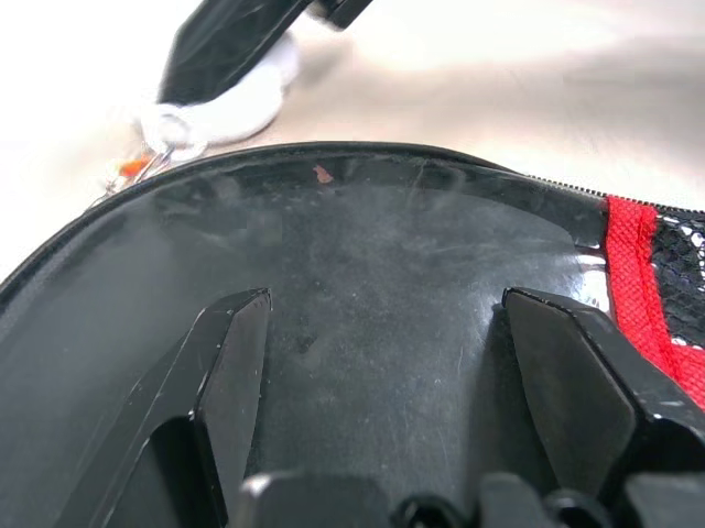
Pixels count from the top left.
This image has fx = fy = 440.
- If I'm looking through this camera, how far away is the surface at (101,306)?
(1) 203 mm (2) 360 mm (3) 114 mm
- (3)
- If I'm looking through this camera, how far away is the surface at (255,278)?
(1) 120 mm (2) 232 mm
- (1)
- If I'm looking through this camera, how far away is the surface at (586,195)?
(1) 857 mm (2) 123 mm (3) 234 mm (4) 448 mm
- (2)
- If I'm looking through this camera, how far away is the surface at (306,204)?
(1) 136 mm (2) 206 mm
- (1)
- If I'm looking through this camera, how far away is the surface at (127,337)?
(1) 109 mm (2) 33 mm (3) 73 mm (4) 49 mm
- (1)
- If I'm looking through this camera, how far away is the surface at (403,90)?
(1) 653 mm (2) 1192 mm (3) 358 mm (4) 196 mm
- (4)
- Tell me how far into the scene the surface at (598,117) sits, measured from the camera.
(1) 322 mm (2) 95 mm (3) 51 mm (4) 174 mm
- (4)
